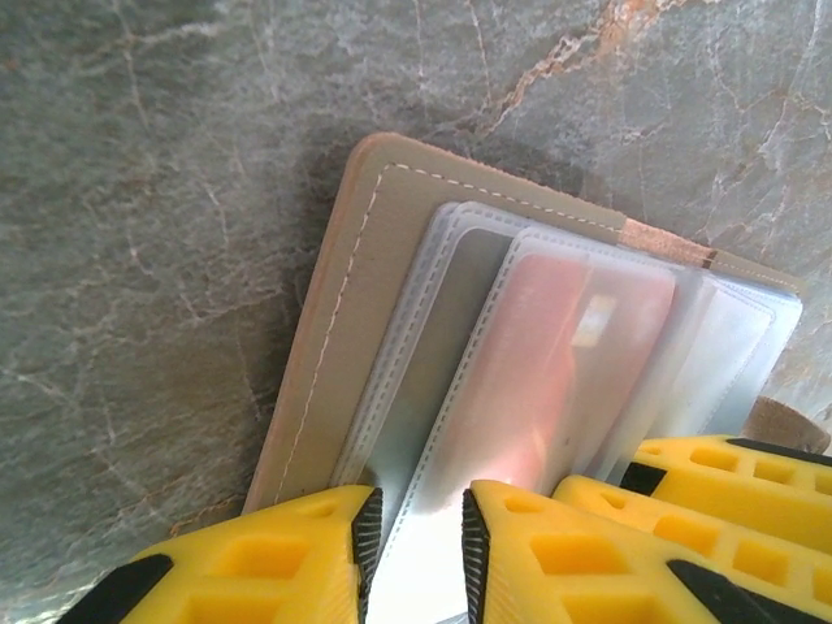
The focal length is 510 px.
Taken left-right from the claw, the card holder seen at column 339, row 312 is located 1 centimetre left.
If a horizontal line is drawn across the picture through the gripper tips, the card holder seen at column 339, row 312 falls above it.
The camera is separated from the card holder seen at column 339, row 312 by 8 centimetres.
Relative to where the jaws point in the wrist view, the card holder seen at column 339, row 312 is 4 centimetres up.
